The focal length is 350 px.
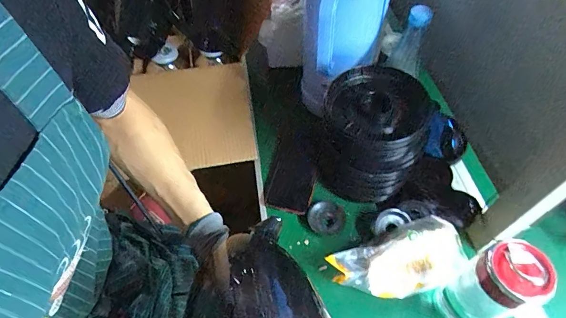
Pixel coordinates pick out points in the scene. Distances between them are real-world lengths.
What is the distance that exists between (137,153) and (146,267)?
0.151m

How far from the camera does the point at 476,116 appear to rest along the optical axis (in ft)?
2.483

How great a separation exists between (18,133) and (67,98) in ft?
0.128

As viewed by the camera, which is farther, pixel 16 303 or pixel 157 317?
pixel 157 317

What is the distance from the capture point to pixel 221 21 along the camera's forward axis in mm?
712

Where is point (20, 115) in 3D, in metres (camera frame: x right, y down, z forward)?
(-0.160, -0.026, 0.213)

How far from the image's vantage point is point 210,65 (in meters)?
0.722

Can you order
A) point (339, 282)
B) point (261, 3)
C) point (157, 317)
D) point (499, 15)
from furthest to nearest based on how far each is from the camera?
1. point (261, 3)
2. point (499, 15)
3. point (339, 282)
4. point (157, 317)

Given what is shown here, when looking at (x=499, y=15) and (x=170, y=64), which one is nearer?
(x=499, y=15)

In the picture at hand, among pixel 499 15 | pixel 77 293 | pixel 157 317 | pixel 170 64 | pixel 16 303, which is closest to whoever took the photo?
pixel 16 303

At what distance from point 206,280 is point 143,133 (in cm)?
19.5

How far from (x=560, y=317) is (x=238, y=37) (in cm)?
76.3

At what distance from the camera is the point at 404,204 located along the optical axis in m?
0.549

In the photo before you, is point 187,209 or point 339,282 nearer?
point 187,209

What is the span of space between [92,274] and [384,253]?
36.3cm

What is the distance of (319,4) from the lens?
527mm

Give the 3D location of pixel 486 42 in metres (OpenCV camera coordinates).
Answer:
(0.372, -0.214, 0.637)

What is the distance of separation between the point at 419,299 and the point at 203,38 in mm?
622

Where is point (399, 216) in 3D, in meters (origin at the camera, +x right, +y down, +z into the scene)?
(0.184, 0.090, 0.549)

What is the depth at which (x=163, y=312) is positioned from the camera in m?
0.436

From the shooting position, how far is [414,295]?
506mm

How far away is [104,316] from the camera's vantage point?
0.390 m

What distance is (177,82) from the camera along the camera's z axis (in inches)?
29.02
